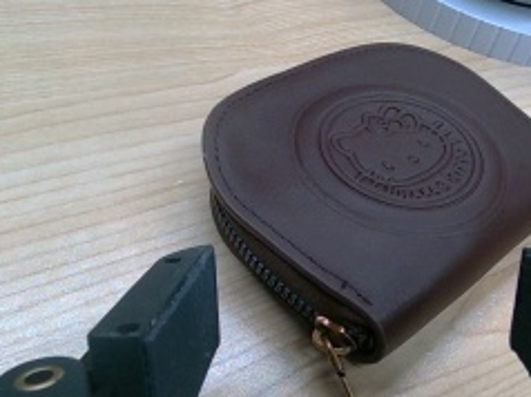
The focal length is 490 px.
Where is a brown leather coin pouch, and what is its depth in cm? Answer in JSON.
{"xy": [387, 172], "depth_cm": 13.4}
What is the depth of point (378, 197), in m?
0.129
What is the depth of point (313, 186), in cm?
12.8
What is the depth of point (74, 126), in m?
0.160
